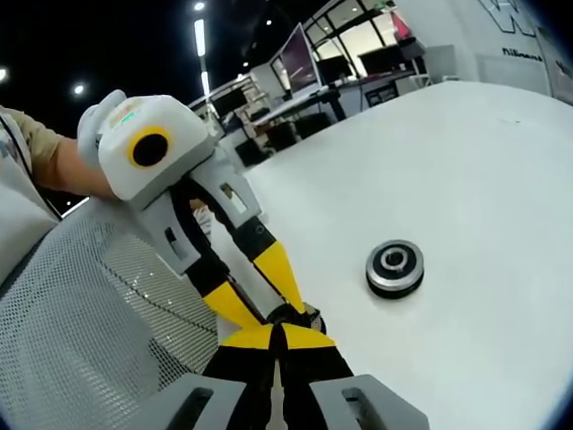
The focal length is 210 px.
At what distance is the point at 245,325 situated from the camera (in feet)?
0.387

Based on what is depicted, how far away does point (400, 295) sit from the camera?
121mm

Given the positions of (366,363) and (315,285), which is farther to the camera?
(315,285)

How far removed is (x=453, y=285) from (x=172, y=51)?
361.9 centimetres

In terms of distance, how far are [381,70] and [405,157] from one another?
2802mm

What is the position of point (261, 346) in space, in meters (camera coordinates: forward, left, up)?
(0.075, 0.010, -0.054)

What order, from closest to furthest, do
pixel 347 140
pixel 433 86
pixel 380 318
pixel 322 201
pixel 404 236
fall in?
pixel 380 318
pixel 404 236
pixel 322 201
pixel 347 140
pixel 433 86

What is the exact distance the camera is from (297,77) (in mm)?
685

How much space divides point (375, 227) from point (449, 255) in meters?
0.078

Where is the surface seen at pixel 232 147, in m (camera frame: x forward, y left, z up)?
(3.249, 0.854, 1.085)

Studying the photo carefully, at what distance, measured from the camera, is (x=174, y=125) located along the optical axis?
4.18 inches

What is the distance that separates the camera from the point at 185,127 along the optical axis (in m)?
0.112

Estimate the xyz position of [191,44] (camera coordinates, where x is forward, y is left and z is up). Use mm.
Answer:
(2206, 1382, 2573)

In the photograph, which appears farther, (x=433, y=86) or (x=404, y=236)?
(x=433, y=86)

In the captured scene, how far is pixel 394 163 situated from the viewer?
267 millimetres

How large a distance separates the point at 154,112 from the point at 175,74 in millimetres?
4020

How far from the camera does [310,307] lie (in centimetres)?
13.3

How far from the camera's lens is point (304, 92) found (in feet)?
2.249

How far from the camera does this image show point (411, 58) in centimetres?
146.6

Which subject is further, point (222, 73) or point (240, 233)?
point (222, 73)

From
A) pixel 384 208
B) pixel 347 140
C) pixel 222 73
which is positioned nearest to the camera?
pixel 384 208

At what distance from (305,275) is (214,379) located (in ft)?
0.457

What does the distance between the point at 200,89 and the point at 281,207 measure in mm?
4632
